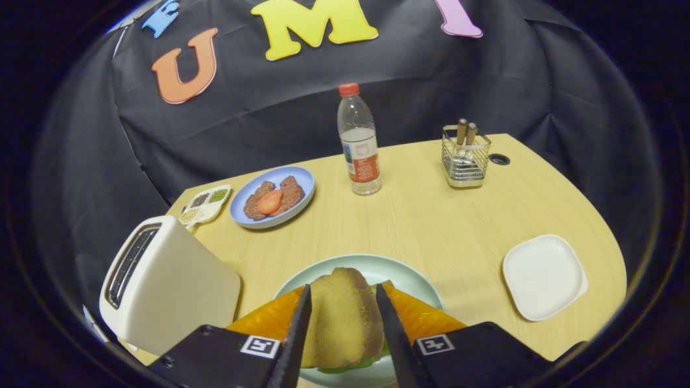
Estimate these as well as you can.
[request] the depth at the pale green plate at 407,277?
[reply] 232 mm.
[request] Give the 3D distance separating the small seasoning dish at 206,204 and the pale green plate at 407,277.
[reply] 534 mm.
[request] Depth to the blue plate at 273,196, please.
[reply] 443 mm.
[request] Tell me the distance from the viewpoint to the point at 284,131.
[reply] 662 mm.
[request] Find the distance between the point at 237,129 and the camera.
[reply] 639 mm.
